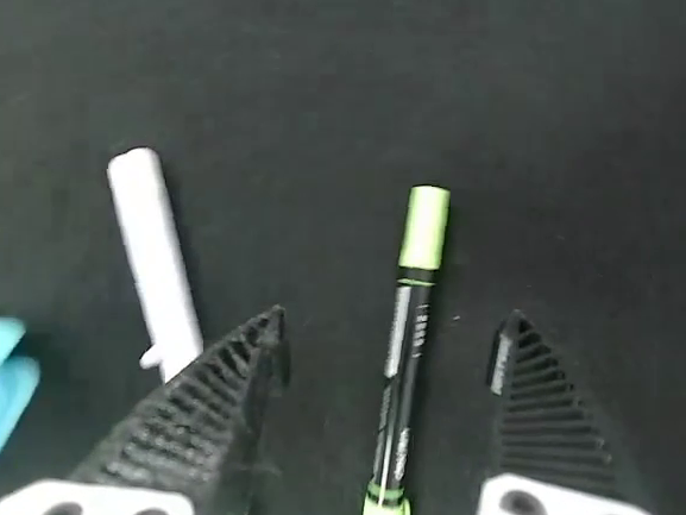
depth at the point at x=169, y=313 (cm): 17.7
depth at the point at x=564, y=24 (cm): 17.0
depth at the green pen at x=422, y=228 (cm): 16.9
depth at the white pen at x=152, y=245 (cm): 17.8
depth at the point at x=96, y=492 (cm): 7.7
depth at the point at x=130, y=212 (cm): 18.0
